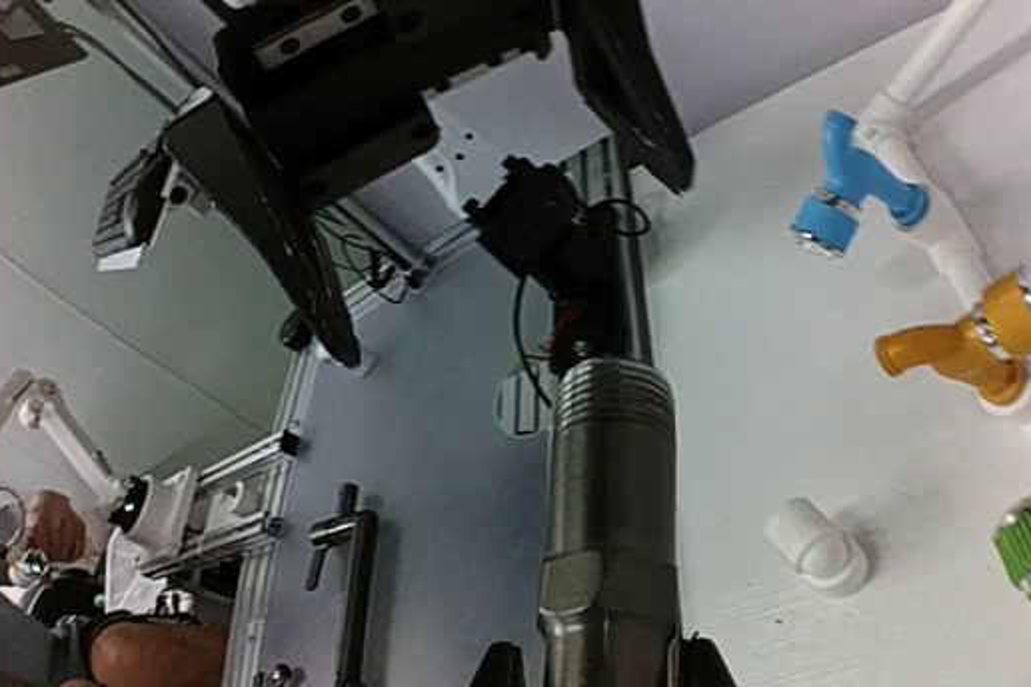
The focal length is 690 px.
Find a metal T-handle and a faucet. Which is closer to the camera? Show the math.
Metal T-handle: pixel (350, 590), depth ≈ 57.2 cm
Faucet: pixel (606, 520), depth ≈ 9.0 cm
Compare the depths: 9.0 < 57.2
Closer to the camera: faucet
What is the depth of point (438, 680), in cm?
48.9
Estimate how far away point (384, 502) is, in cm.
65.4
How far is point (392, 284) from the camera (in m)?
0.877
